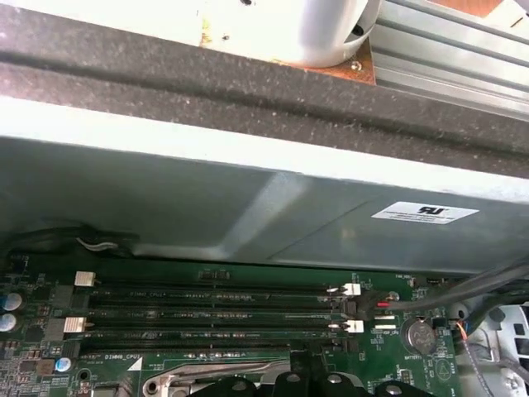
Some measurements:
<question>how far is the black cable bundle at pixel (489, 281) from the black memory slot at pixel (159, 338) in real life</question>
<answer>15.9cm</answer>
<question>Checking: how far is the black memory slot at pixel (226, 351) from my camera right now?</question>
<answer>17.5cm</answer>
